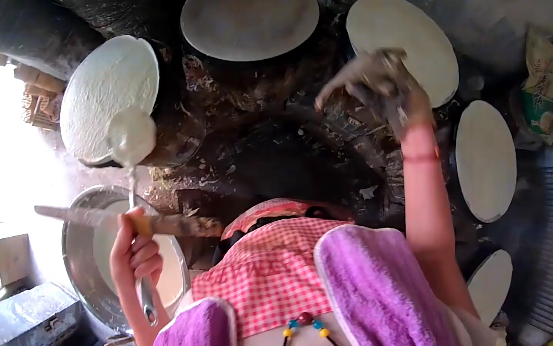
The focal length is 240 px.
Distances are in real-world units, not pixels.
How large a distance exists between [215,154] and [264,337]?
48.78 inches

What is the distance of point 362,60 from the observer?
0.380 metres

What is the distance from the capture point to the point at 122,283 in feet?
0.839

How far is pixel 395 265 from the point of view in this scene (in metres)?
0.219

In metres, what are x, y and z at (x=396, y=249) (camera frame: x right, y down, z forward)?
(0.146, 0.091, 0.248)

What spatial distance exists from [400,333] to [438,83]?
64.9cm

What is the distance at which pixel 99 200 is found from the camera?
63.4cm

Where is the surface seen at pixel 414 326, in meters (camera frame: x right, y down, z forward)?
(0.116, 0.124, 0.140)

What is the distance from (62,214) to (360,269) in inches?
18.17

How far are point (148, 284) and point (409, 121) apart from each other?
0.446 meters

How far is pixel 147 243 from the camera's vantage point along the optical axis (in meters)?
0.283

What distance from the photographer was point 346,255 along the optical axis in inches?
9.62

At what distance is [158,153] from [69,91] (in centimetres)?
39.2

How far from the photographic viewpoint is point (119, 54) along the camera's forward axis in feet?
1.651

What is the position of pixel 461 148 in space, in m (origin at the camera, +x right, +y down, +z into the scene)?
(0.529, -0.072, 0.521)

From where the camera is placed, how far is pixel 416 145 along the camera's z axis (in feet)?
1.042

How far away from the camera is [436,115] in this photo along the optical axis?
66.1 cm
